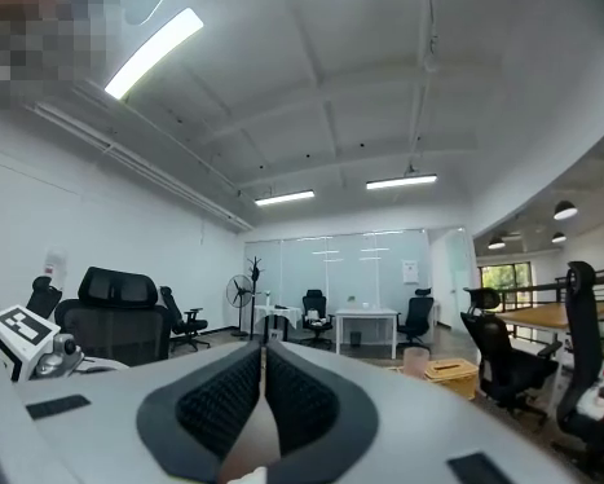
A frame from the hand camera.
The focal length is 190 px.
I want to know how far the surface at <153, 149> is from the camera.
245 centimeters
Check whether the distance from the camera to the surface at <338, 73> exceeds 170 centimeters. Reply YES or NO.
YES
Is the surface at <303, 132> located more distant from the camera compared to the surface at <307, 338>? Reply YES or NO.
NO
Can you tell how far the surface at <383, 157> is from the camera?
343 centimeters
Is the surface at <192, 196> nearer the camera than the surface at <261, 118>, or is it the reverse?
The surface at <261, 118>
